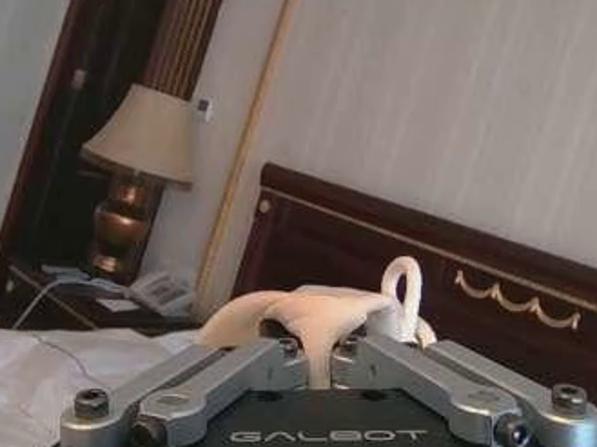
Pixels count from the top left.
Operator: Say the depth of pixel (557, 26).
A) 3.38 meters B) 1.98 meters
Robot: B
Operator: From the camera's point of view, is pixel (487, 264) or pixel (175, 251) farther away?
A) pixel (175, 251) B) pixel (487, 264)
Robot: A
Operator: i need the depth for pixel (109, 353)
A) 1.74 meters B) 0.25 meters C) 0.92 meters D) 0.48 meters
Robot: A
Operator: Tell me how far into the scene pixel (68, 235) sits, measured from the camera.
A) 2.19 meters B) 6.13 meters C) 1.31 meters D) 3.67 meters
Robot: D
